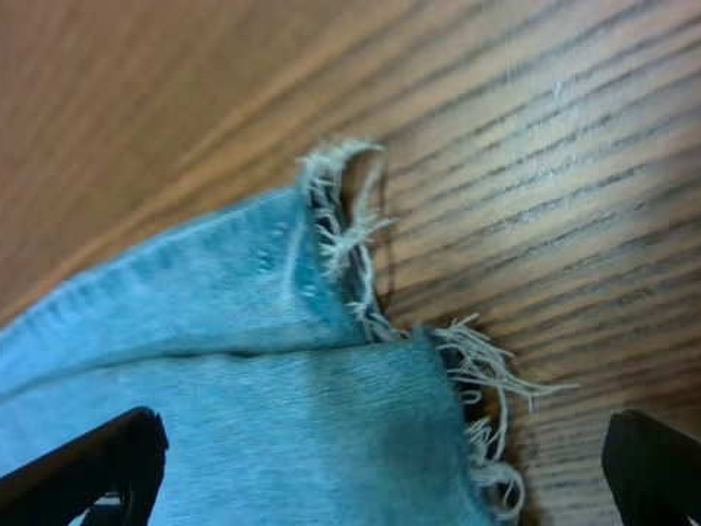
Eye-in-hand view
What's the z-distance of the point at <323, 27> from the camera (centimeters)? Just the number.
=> 13.0
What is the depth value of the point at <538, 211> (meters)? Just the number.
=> 0.108
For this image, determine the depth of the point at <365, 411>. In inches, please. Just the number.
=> 5.6
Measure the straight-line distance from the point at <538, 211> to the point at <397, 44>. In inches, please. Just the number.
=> 2.2
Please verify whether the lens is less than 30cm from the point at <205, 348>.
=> Yes
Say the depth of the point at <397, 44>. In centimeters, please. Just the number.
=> 11.9
